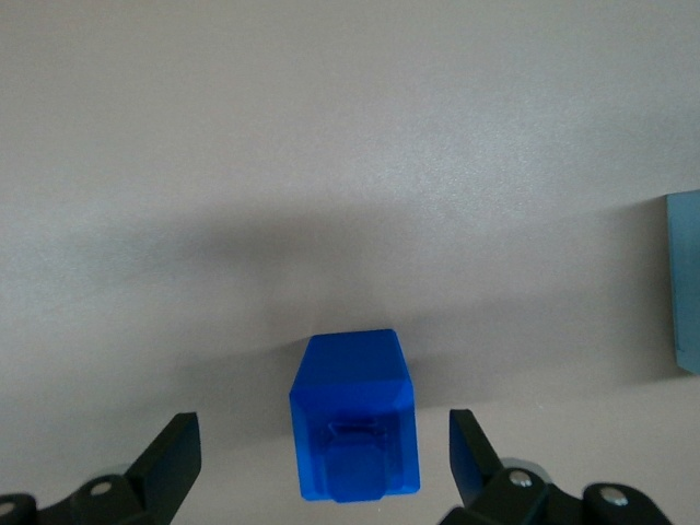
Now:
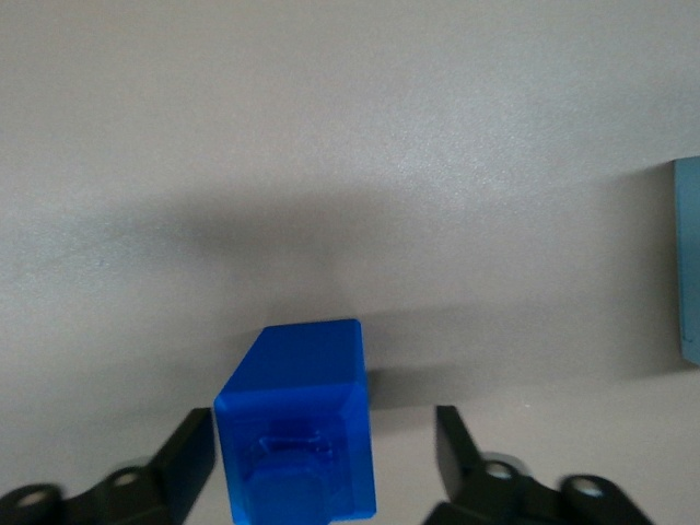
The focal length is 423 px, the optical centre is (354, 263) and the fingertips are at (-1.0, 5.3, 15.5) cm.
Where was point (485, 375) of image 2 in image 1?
[503, 379]
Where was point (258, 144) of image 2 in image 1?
[281, 160]
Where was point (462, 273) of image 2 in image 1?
[483, 289]
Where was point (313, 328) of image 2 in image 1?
[355, 335]
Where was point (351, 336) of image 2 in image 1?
[392, 343]
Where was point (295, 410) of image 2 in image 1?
[356, 401]
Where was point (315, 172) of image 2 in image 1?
[340, 188]
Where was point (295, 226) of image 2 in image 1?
[326, 239]
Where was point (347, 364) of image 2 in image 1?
[394, 365]
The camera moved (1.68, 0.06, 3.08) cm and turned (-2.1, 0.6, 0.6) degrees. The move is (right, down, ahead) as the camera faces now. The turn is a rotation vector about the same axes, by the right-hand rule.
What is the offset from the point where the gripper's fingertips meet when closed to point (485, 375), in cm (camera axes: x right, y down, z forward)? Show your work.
Match in image 1: (503, 379)
Lens distortion: small
With the camera's turn undone = (503, 379) rotated by (2.1, -0.6, -0.6) degrees = (498, 361)
Parallax in y = 361 - 375 = -14 px
Pixels from centre = 361 - 263 = 98 px
Depth = (focal length * move down - pixels from centre * move ahead) / parallax = (423 * 0.06 - 98 * 3.08) / (-14) = (25.38 - 301.84) / (-14) = -276.46 / (-14) = 19.7 cm
Right of the camera = (x - centre x) * depth / focal length = (485 - 354) * 19.7 / 423 = 6.1 cm
Down from the camera = (y - centre y) * depth / focal length = (375 - 263) * 19.7 / 423 = 5.2 cm
From the fingertips = (right, down, depth) - fingertips = (6.1, 5.2, 19.7) - (-1.0, 5.3, 15.5) = (7.1, -0.1, 4.2) cm
Between the fingers? no
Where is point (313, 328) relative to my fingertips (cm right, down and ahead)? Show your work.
Match in image 1: (355, 335)
Lens distortion: small
With the camera's turn undone = (355, 335) rotated by (2.1, -0.6, -0.6) degrees = (351, 319)
Parallax in x = 351 - 313 = 38 px
Pixels from centre = 351 - 354 = -3 px
Depth = (focal length * move right - pixels from centre * move ahead) / parallax = (423 * 1.68 - (-3) * 3.08) / 38 = (710.64 - (-9.24)) / 38 = 719.88 / 38 = 18.9 cm
Right of the camera = (x - centre x) * depth / focal length = (313 - 354) * 18.9 / 423 = -1.8 cm
Down from the camera = (y - centre y) * depth / focal length = (328 - 263) * 18.9 / 423 = 2.9 cm
From the fingertips = (right, down, depth) - fingertips = (-1.8, 2.9, 18.9) - (-1.0, 5.3, 15.5) = (-0.8, -2.4, 3.4) cm
Between the fingers? no
